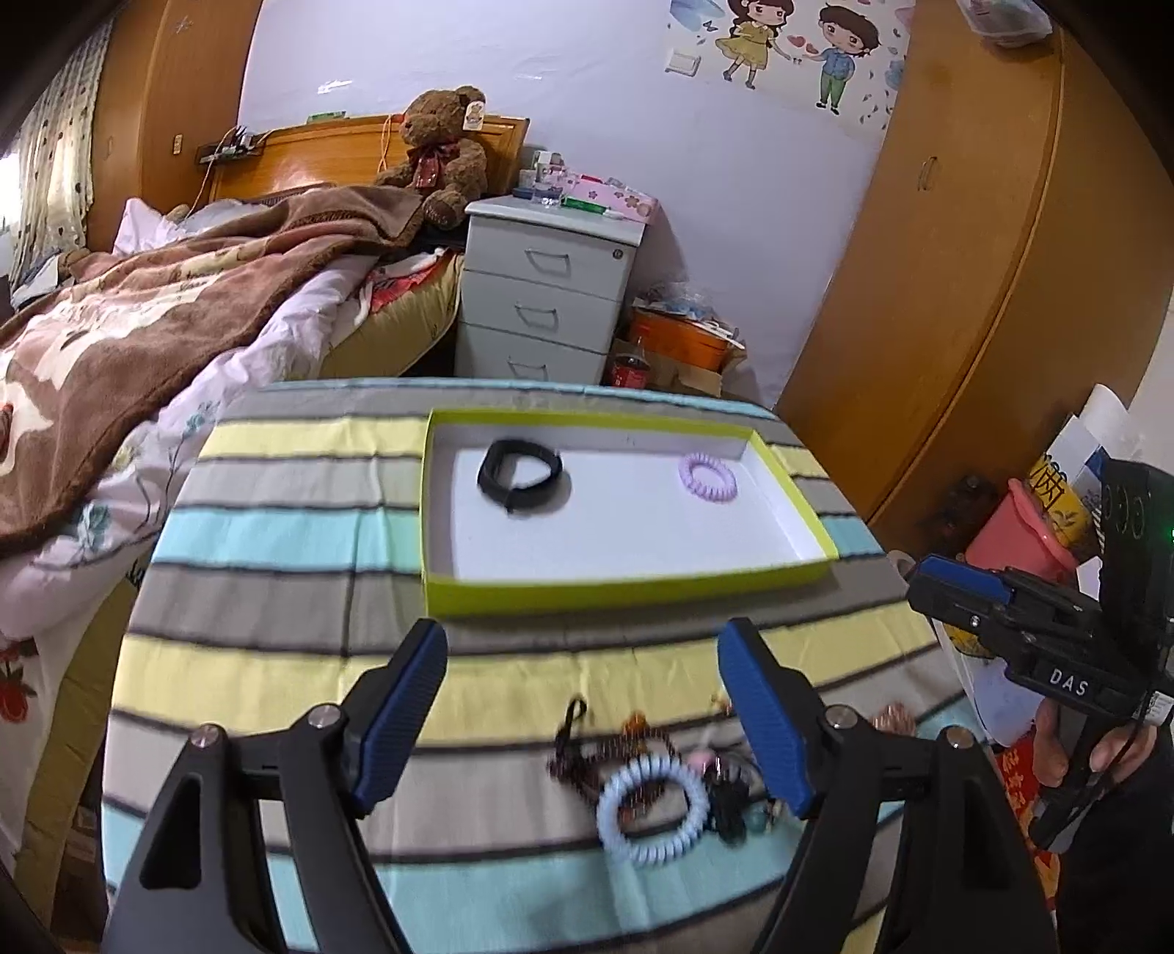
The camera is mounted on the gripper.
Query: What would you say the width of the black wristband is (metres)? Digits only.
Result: 0.052
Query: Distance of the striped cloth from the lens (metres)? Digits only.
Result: 0.216
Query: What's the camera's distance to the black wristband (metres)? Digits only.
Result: 0.284
